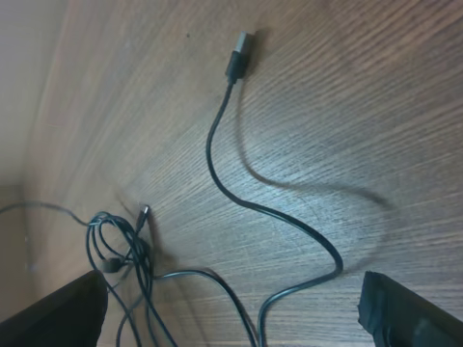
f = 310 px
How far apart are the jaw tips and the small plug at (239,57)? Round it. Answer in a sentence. It measures 6 in.
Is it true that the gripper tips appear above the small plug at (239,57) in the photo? No.
